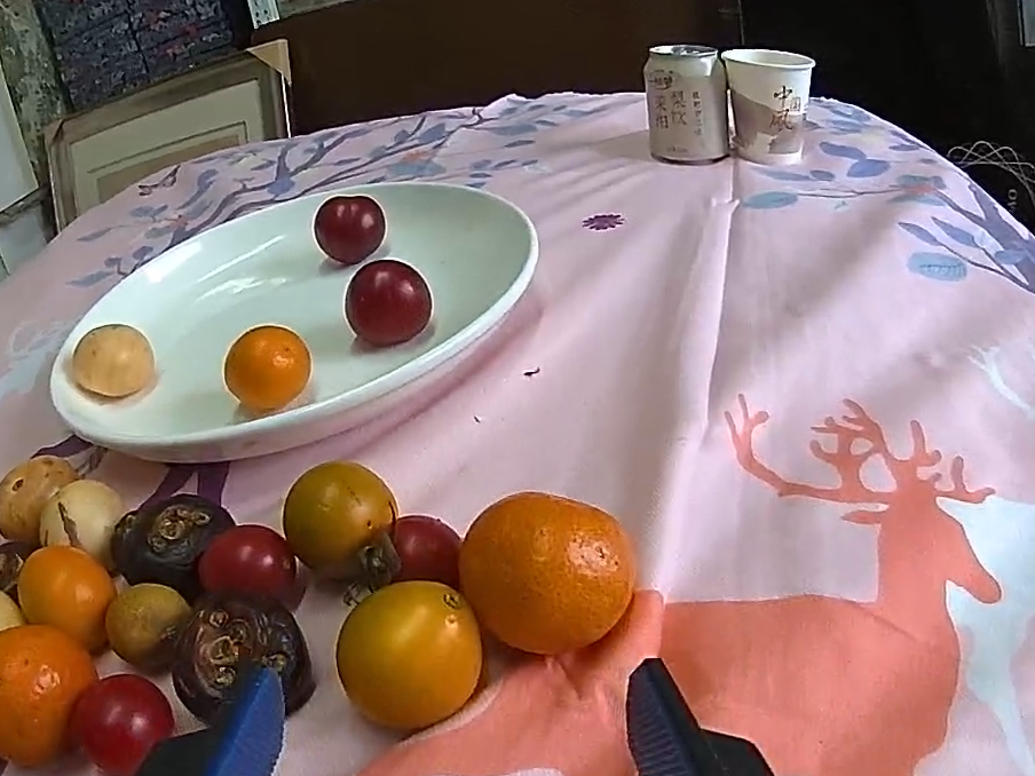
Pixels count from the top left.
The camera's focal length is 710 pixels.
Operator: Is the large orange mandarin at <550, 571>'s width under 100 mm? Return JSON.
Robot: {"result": true}
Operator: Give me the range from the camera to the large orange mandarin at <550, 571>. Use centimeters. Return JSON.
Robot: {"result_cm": 17.0}
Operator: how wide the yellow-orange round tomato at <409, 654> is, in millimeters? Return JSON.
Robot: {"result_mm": 37}
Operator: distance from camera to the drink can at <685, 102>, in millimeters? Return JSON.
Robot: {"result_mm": 448}
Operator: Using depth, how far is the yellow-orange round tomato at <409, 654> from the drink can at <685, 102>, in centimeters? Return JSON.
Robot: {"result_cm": 47.0}
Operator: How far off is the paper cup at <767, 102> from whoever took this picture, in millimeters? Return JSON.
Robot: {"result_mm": 423}
